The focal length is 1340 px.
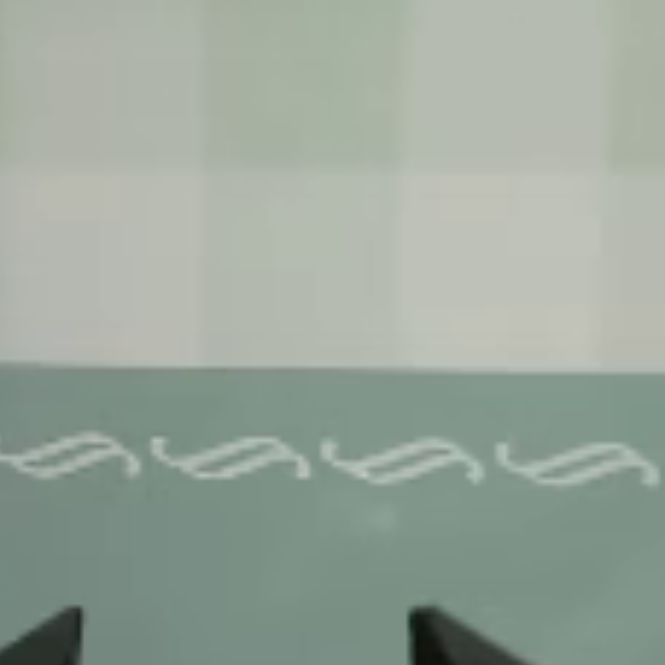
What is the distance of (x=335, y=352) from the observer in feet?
0.929

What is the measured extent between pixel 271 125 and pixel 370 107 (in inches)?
0.81

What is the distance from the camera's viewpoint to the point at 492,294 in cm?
28.2

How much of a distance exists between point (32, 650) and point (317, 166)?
13.6 cm

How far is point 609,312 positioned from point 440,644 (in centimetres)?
12.2

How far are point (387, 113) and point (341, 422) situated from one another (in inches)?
2.57

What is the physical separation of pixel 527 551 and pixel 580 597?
15 mm

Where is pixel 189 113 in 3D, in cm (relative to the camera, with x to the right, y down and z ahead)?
(-2.9, -4.5, 27.6)

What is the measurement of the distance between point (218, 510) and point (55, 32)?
106 mm

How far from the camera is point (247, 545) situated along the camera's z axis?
0.289 meters

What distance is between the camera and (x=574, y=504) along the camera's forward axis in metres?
0.288

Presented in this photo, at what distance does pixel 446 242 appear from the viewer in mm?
280

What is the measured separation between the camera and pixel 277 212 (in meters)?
0.279

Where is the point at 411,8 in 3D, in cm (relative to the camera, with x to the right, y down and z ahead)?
(1.6, -6.5, 27.5)

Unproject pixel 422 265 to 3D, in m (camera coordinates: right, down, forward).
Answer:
(0.019, -0.014, 0.281)

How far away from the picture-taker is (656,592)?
11.45 inches

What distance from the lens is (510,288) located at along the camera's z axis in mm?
282

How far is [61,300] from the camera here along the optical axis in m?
0.281
